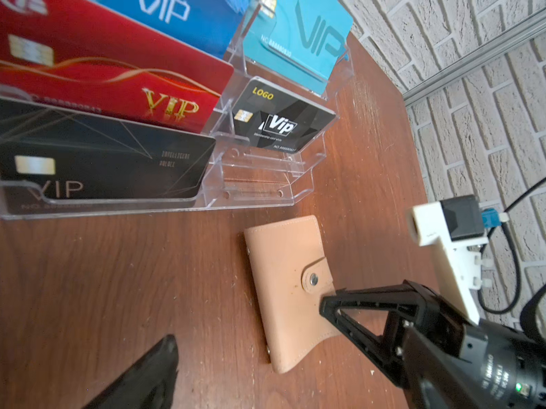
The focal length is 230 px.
Operator: With y measured upward from the image's bottom edge, which of the blue card near column 295, row 40 or the black VIP credit card near column 278, row 120 comes first when sorting by y ascending?
Robot: the black VIP credit card
Operator: Calling sorted(objects, key=lambda o: o.y) on pixel coordinates with y pointing down, which is last, the blue card near column 295, row 40 or the black VIP credit card near column 278, row 120?
Robot: the black VIP credit card
